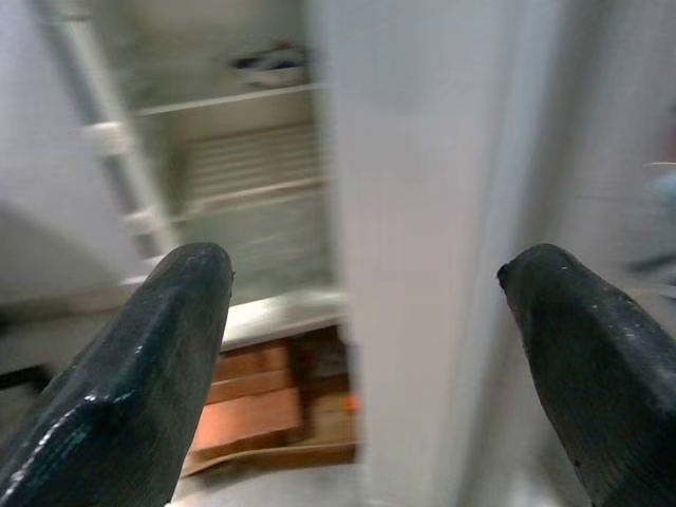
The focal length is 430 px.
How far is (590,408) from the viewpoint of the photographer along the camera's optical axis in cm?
7.0

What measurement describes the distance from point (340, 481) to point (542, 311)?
85.5cm

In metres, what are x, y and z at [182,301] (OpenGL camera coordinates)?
(-0.026, -0.009, -0.072)

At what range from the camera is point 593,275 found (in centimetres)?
8.0

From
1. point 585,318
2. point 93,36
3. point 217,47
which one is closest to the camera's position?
point 585,318

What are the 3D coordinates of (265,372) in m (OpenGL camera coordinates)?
(-0.144, -0.246, -0.865)

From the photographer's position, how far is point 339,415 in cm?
90.2

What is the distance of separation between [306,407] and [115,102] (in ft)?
2.248

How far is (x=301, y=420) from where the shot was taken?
0.881 m

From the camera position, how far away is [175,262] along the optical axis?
0.084 meters

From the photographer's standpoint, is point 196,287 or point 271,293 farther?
point 271,293

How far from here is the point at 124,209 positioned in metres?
0.581

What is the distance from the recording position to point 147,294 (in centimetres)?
7.4

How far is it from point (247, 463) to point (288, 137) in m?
0.654

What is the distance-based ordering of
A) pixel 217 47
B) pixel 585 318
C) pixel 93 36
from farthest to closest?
pixel 217 47 → pixel 93 36 → pixel 585 318

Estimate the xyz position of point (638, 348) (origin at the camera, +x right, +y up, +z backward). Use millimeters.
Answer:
(45, -14, -63)

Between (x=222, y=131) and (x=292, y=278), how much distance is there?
328 millimetres

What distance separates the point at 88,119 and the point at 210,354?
0.530 metres

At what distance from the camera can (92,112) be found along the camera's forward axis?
50.5 centimetres

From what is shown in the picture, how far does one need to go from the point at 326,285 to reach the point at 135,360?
0.817m

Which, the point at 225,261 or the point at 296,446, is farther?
the point at 296,446

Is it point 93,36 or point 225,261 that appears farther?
point 93,36

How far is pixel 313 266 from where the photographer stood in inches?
34.08
